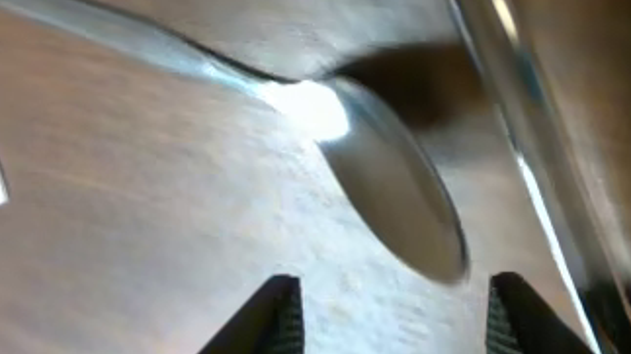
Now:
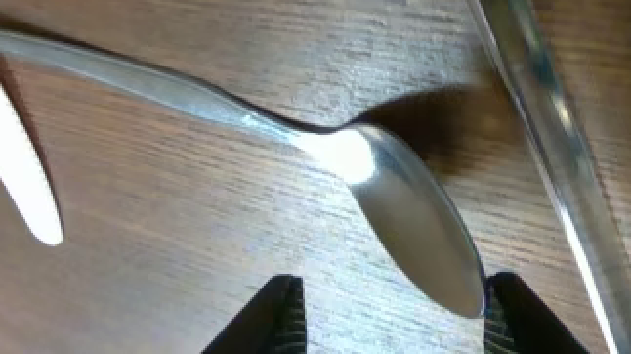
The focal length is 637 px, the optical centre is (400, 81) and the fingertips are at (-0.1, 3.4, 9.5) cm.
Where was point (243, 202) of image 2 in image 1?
[185, 145]
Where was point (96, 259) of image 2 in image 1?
[44, 217]
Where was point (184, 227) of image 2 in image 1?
[128, 176]
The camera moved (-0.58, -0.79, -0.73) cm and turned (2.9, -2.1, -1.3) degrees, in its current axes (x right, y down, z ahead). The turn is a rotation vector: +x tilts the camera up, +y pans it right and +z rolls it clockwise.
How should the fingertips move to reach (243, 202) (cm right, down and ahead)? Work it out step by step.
In image 1: (185, 145)
Lens distortion: small
Without the rotation = (185, 145) rotated by (-2.9, 2.1, 1.3) degrees = (208, 172)
Disparity in x = 208 − 243 = -35 px
Pixels from centre = 208 − 400 = -192 px
Depth = (focal length × move right − pixels from centre × move ahead) / disparity = (637 × (-0.58) − (-192) × (-0.73)) / (-35) = (-369.46 − 140.16) / (-35) = -509.62 / (-35) = 14.6 cm
Right of the camera = (x − centre x) × depth / focal length = (243 − 400) × 14.6 / 637 = -3.6 cm
Down from the camera = (y − centre y) × depth / focal length = (202 − 81) × 14.6 / 637 = 2.8 cm
From the fingertips = (right, down, depth) − fingertips = (-3.6, 2.8, 14.6) − (-0.1, 3.4, 9.5) = (-3.5, -0.6, 5.1) cm
Between the fingers? no
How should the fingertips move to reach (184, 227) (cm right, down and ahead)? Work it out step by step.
In image 1: (128, 176)
Lens distortion: small
Without the rotation = (128, 176) rotated by (-2.9, 2.1, 1.3) degrees = (151, 202)
Disparity in x = 151 − 184 = -33 px
Pixels from centre = 151 − 400 = -249 px
Depth = (focal length × move right − pixels from centre × move ahead) / disparity = (637 × (-0.58) − (-249) × (-0.73)) / (-33) = (-369.46 − 181.77) / (-33) = -551.23 / (-33) = 16.7 cm
Right of the camera = (x − centre x) × depth / focal length = (184 − 400) × 16.7 / 637 = -5.7 cm
Down from the camera = (y − centre y) × depth / focal length = (227 − 81) × 16.7 / 637 = 3.8 cm
From the fingertips = (right, down, depth) − fingertips = (-5.7, 3.8, 16.7) − (-0.1, 3.4, 9.5) = (-5.6, 0.4, 7.2) cm
Between the fingers? no
